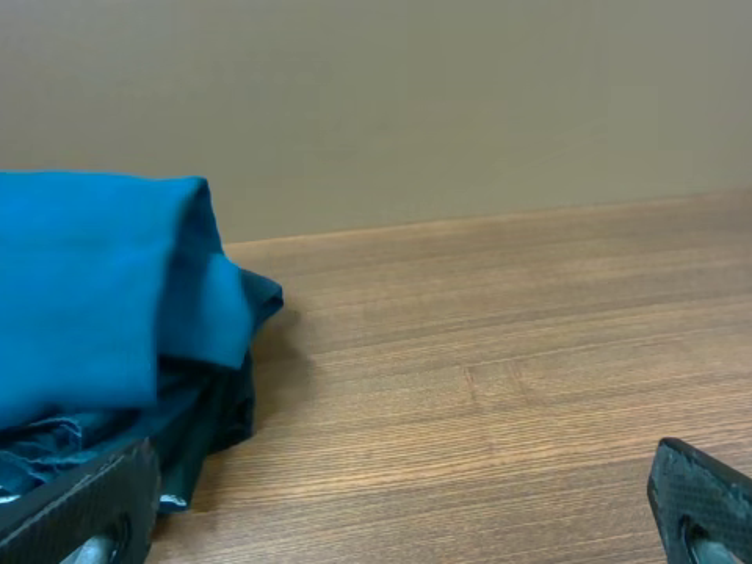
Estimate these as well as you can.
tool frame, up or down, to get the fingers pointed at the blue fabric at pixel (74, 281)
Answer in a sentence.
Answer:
To aim directly at the blue fabric at pixel (74, 281), the end effector must shift, in its own frame, down.
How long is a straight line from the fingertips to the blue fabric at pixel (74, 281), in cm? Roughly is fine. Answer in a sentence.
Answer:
The distance separating the blue fabric at pixel (74, 281) from the fingertips is 26 cm.
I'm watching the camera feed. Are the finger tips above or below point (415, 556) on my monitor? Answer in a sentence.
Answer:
The finger tips appear above point (415, 556) in the 2D image.
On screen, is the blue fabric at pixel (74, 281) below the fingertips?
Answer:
No.
